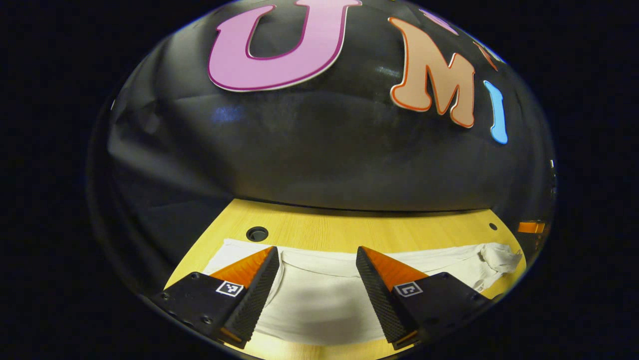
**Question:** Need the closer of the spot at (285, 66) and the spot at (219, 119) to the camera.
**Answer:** the spot at (285, 66)

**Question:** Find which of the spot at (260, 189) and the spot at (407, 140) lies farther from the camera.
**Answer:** the spot at (260, 189)

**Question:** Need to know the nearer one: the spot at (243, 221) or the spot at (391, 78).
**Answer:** the spot at (391, 78)

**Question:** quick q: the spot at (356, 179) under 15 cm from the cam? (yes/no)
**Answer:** no

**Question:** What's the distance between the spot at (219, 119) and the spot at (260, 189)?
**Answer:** 22.4 cm

